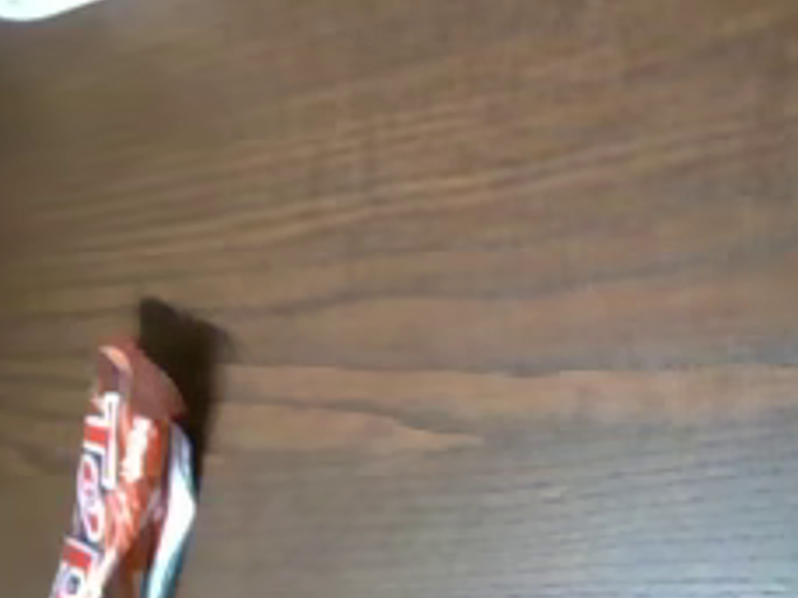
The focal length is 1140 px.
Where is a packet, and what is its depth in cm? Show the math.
Location: (117, 554)
Opposite edges: (62, 561), (169, 583)
Apparent size = sqrt((169 - 62)**2 + (583 - 561)**2) = 109 px
True size ~ 3.9 cm
Depth = focal length * true size / apparent size = 1140 * 3.9 / 109 = 40.8 cm
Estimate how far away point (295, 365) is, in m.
0.404
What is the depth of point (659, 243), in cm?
34.6
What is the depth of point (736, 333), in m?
0.335
